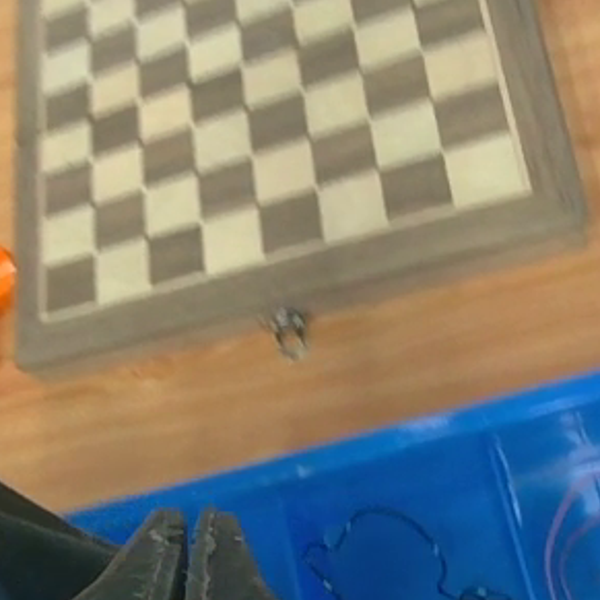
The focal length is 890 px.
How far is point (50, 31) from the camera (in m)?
0.541
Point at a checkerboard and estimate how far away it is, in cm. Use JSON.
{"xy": [293, 141], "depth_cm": 44.7}
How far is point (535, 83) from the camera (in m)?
0.406
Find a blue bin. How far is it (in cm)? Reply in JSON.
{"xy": [403, 520], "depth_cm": 38.6}
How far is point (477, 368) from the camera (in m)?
0.401
